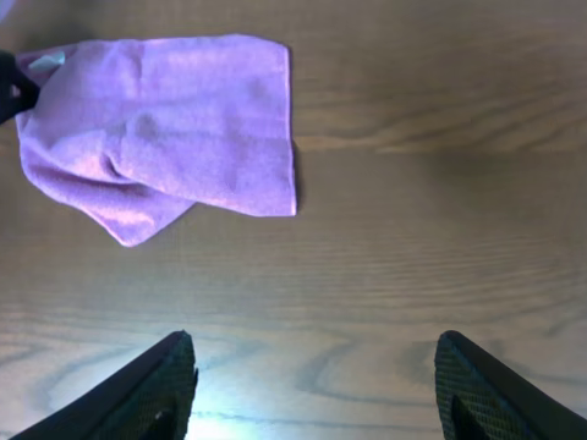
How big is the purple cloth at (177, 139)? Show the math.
True span ≈ 24.4 cm
Edge pixels: (21, 148), (289, 134)
Span in pixels = √((289 - 21)² + (148 - 134)²) = 268 px
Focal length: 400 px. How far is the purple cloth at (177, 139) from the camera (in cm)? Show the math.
Distance from the camera = focal length × true span / span in pixels = 400 × 24.4 / 268 = 36.4 cm
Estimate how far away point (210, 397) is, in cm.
34.5
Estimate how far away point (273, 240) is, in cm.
37.0
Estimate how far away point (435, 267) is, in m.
0.367
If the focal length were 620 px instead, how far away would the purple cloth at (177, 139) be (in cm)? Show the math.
Distance from the camera = focal length × true span / span in pixels = 620 × 24.4 / 268 = 56.4 cm
